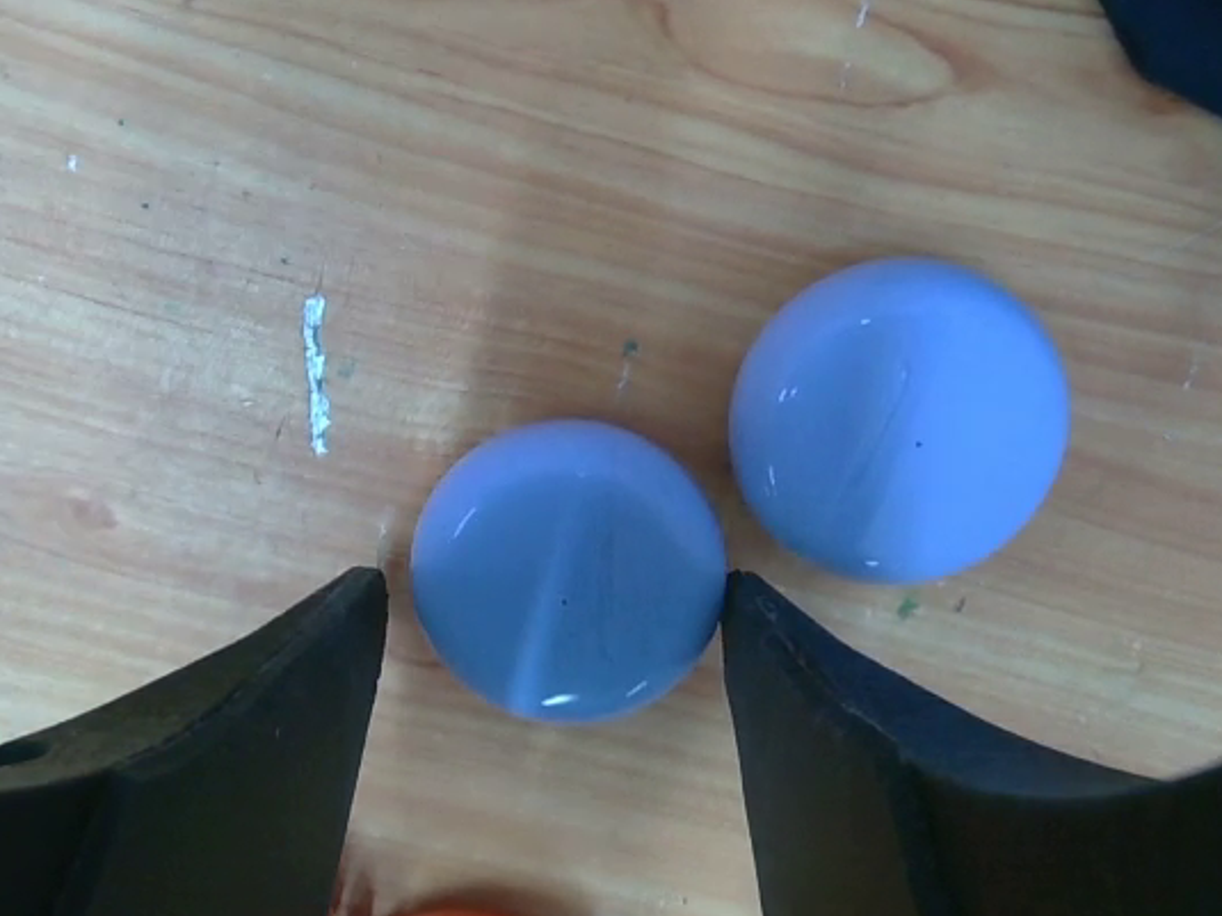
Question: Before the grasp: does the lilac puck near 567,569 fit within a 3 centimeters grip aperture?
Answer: no

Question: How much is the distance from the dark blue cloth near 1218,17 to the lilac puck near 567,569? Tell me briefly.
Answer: Approximately 12 centimeters.

